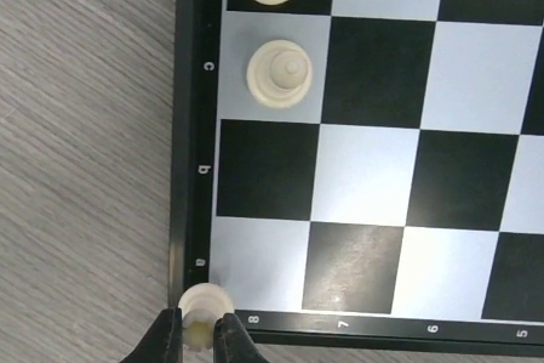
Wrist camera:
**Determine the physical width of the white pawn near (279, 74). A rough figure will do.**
2 centimetres

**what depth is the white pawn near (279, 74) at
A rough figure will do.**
16 centimetres

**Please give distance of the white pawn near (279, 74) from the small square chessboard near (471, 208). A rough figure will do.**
8 centimetres

